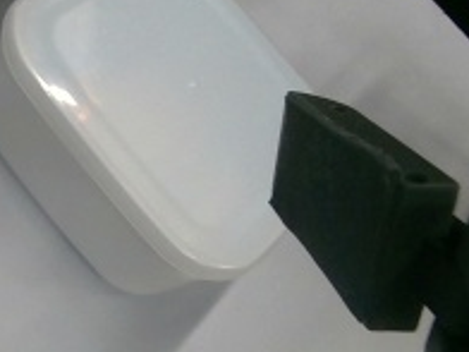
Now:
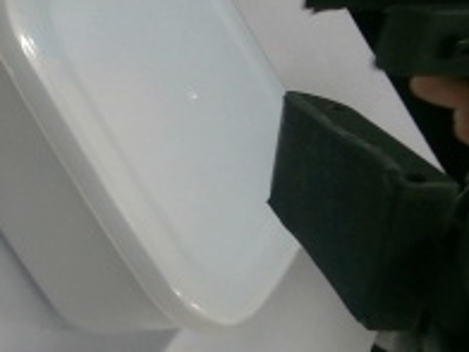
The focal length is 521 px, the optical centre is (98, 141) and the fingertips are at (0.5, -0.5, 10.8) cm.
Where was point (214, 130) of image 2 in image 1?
[218, 115]
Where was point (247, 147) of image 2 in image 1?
[254, 126]
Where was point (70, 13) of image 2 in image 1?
[72, 36]
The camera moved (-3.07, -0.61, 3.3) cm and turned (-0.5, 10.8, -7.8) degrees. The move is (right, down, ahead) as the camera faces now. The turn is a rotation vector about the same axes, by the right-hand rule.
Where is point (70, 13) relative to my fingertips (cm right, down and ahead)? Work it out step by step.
In image 1: (72, 36)
Lens distortion: small
Without the rotation = (72, 36) rotated by (0.5, -10.8, 7.8) degrees = (-13, 19)
Disparity in x = -13 - 70 = -83 px
Pixels from centre = -13 - 98 = -111 px
Depth = (focal length * move right - pixels from centre * move ahead) / disparity = (521 * (-3.07) - (-111) * 3.3) / (-83) = (-1599.47 - (-366.3)) / (-83) = -1233.17 / (-83) = 14.9 cm
Right of the camera = (x - centre x) * depth / focal length = (70 - 98) * 14.9 / 521 = -0.8 cm
Down from the camera = (y - centre y) * depth / focal length = (13 - 141) * 14.9 / 521 = -3.7 cm
From the fingertips = (right, down, depth) - fingertips = (-0.8, -3.7, 14.9) - (0.5, -0.5, 10.8) = (-1.3, -3.2, 4.1) cm
Between the fingers? no
